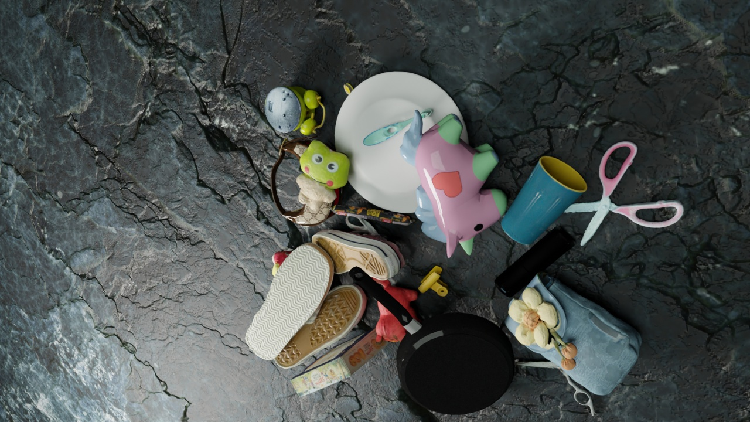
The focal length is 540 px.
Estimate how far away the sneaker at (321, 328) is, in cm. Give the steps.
Edge pixels: (355, 285), (286, 368)
Physical size across the line of sight: about 21.7 cm
Size in pixels = sqrt((355 - 286)^2 + (368 - 285)^2) = 108 px
Distance from the camera = focal length * physical size / size in pixels = 540 * 21.7 / 108 = 108.5 cm
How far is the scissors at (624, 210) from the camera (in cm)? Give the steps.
Edge pixels: (564, 212), (683, 207)
Physical size across the line of sight: about 17.1 cm
Size in pixels = sqrt((683 - 564)^2 + (212 - 207)^2) = 119 px
Distance from the camera = focal length * physical size / size in pixels = 540 * 17.1 / 119 = 77.6 cm
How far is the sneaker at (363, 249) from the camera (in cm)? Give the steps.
Edge pixels: (329, 229), (390, 280)
Physical size across the line of sight: about 14.4 cm
Size in pixels = sqrt((390 - 329)^2 + (280 - 229)^2) = 80 px
Distance from the camera = focal length * physical size / size in pixels = 540 * 14.4 / 80 = 97.2 cm
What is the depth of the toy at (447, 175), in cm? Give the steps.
Edge pixels: (415, 112), (451, 256)
Physical size across the line of sight: about 23.1 cm
Size in pixels = sqrt((451 - 415)^2 + (256 - 112)^2) = 148 px
Distance from the camera = focal length * physical size / size in pixels = 540 * 23.1 / 148 = 84.3 cm
